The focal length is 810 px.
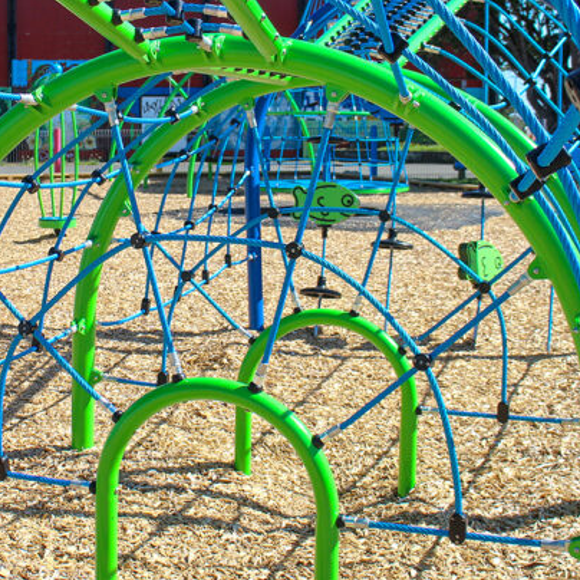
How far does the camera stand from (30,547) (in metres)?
3.03

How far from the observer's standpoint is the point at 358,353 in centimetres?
541

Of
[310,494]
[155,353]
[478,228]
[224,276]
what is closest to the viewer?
[310,494]

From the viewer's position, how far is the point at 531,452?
3.94 m

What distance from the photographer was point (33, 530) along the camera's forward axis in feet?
10.4

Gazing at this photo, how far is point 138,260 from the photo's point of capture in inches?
333

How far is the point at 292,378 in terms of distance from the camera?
4.90 meters

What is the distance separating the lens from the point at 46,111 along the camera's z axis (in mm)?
2567

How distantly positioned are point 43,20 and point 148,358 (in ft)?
81.2

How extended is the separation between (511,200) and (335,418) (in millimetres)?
2422

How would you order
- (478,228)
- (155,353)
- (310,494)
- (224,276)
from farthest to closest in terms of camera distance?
(478,228) → (224,276) → (155,353) → (310,494)

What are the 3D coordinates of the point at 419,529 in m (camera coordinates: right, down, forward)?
(0.41, 0.74, 2.58)

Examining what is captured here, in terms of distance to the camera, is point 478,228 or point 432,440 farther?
point 478,228

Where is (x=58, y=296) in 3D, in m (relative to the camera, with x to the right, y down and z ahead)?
(-0.78, 0.02, 2.74)

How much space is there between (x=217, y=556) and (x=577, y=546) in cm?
129

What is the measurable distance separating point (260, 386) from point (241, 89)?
1758 millimetres

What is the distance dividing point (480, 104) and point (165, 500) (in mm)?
2072

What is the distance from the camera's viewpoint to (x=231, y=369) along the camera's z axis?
5132mm

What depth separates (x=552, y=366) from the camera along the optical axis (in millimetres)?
5221

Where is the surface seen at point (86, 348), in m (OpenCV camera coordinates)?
(-0.92, 0.26, 3.70)

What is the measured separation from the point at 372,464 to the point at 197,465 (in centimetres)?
81

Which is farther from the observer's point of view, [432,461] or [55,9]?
[55,9]

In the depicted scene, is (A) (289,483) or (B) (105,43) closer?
(A) (289,483)
